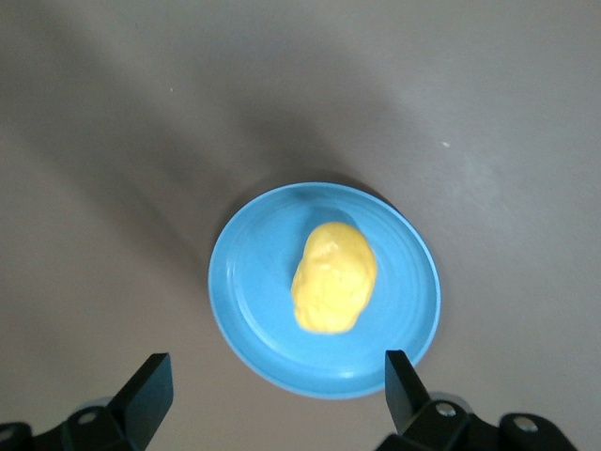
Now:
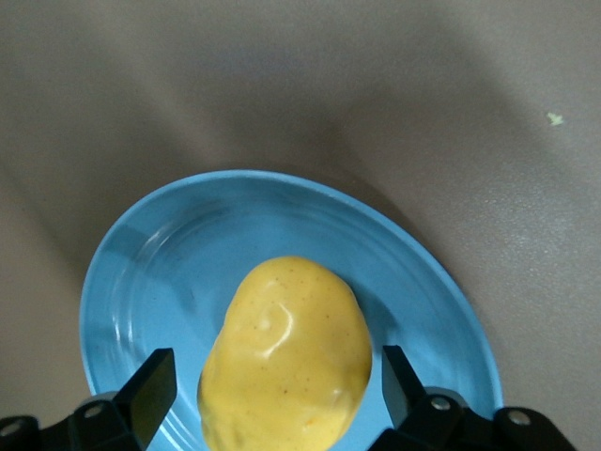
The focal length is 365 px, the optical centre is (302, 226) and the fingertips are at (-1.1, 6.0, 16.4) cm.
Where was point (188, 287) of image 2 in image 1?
[267, 251]
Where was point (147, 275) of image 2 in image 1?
[242, 249]
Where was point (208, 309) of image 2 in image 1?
[280, 262]
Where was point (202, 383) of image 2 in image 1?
[295, 288]
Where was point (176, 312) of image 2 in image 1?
[260, 267]
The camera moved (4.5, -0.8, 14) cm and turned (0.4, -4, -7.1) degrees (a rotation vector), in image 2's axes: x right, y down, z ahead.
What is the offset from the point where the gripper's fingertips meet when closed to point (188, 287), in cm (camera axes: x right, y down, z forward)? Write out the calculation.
Same point in image 1: (267, 251)
Lens distortion: small
Without the rotation = (267, 251) rotated by (-0.4, 4, 7.1) degrees = (290, 251)
Shift in x = 290 - 188 = 102 px
Pixels from centre = 290 - 302 = -12 px
Depth = (focal length * move right - pixels from centre * move ahead) / shift = (365 * 4.5 - (-12) * 14) / 102 = (1642.5 - (-168)) / 102 = 1810.5 / 102 = 17.8 cm
Right of the camera = (x - centre x) * depth / focal length = (188 - 302) * 17.8 / 365 = -5.6 cm
Down from the camera = (y - centre y) * depth / focal length = (287 - 226) * 17.8 / 365 = 3.0 cm
Offset = (right, down, depth) - fingertips = (-5.6, 3.0, 17.8) - (-1.1, 6.0, 16.4) = (-4.5, -3.0, 1.4) cm
Between the fingers? no
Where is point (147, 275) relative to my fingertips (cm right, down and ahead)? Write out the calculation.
Same point in image 1: (242, 249)
Lens distortion: small
Without the rotation = (242, 249) rotated by (-0.4, 4, 7.1) degrees = (265, 245)
Shift in x = 265 - 147 = 118 px
Pixels from centre = 265 - 302 = -37 px
Depth = (focal length * move right - pixels from centre * move ahead) / shift = (365 * 4.5 - (-37) * 14) / 118 = (1642.5 - (-518)) / 118 = 2160.5 / 118 = 18.3 cm
Right of the camera = (x - centre x) * depth / focal length = (147 - 302) * 18.3 / 365 = -7.8 cm
Down from the camera = (y - centre y) * depth / focal length = (275 - 226) * 18.3 / 365 = 2.5 cm
Offset = (right, down, depth) - fingertips = (-7.8, 2.5, 18.3) - (-1.1, 6.0, 16.4) = (-6.7, -3.5, 1.9) cm
Between the fingers? no
